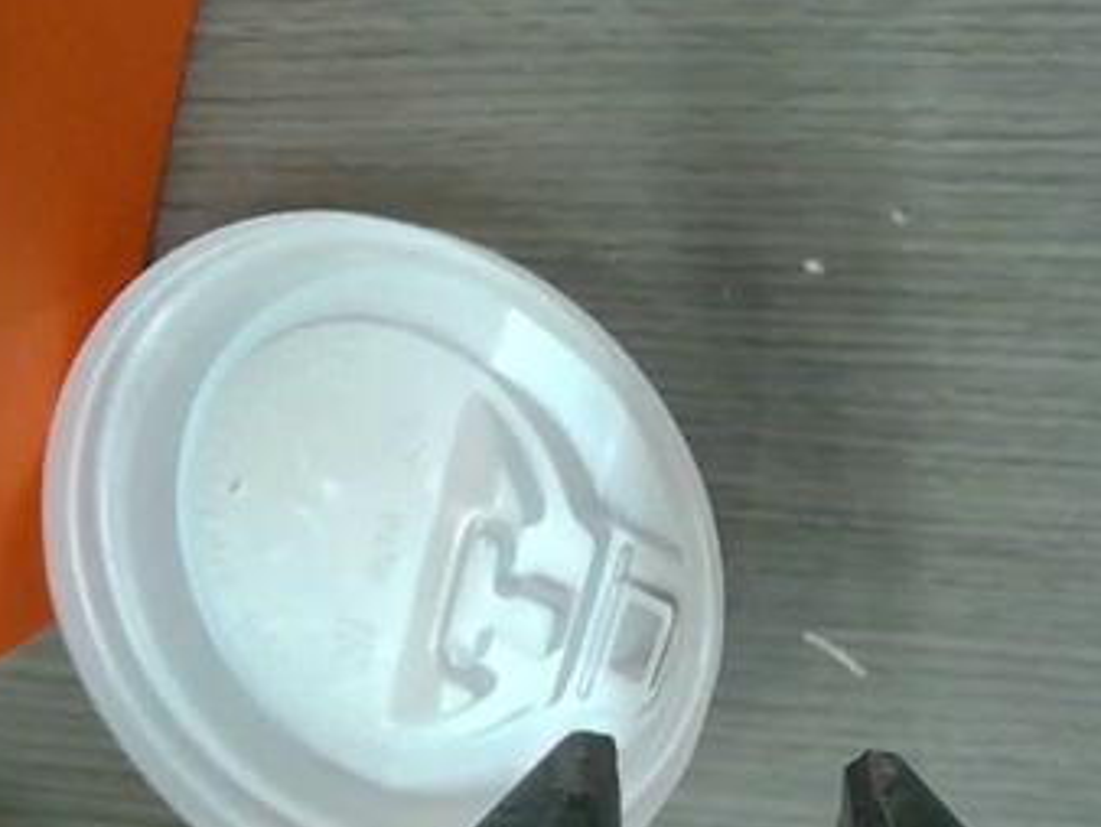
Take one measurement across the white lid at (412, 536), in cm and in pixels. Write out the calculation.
Actual size ≈ 8.5 cm
Edges: (63, 624), (695, 466)
Size in pixels = √((695 - 63)² + (624 - 466)²) = 651 px
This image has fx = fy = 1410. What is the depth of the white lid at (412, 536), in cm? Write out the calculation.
Distance from the camera = focal length × actual size / size in pixels = 1410 × 8.5 / 651 = 18.4 cm
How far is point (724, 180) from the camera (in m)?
0.169
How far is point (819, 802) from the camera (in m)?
0.197
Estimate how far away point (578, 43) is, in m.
0.167
